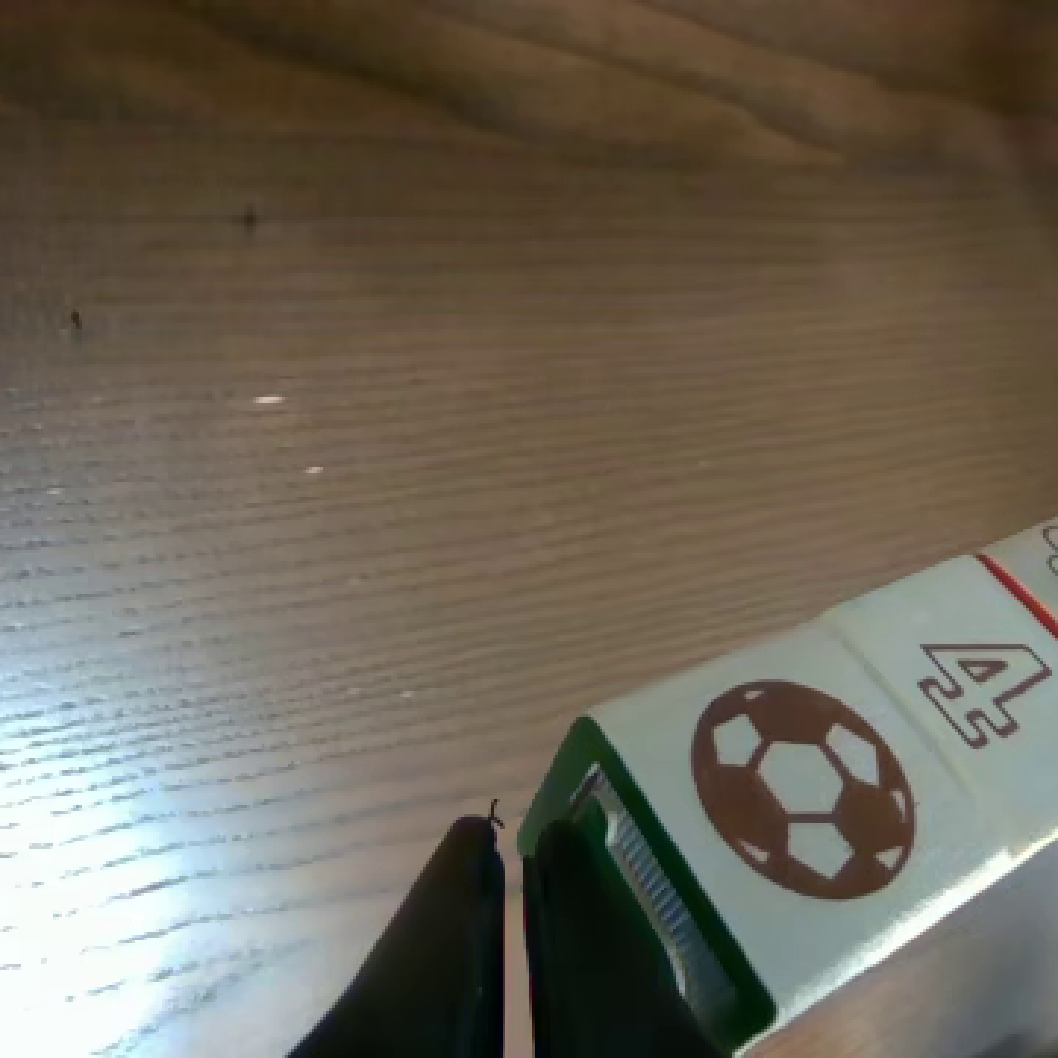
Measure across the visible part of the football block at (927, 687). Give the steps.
True size ≈ 2.9 cm
Endpoints: (866, 595), (1035, 849)
Apparent size = √((1035 − 866)² + (849 − 595)²) = 305 px
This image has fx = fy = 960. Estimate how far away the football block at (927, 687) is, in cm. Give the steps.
Depth = focal length × true size ÷ apparent size = 960 × 2.9 ÷ 305 = 9.1 cm
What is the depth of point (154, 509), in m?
0.19
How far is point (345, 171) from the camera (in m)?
0.19
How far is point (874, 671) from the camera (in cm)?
9.5
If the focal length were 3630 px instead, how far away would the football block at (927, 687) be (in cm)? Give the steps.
Depth = focal length × true size ÷ apparent size = 3630 × 2.9 ÷ 305 = 34.5 cm
